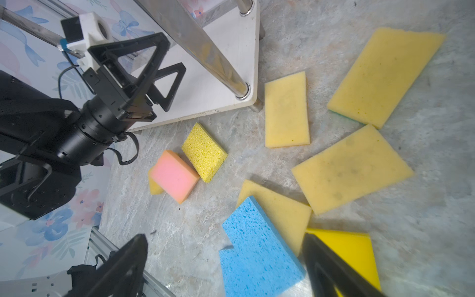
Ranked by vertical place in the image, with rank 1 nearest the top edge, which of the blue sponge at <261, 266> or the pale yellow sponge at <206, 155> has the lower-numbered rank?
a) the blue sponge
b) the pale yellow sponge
b) the pale yellow sponge
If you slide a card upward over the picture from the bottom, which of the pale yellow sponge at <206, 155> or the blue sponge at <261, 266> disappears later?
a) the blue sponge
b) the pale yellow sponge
b) the pale yellow sponge
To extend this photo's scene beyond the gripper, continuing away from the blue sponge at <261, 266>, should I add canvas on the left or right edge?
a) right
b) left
b) left
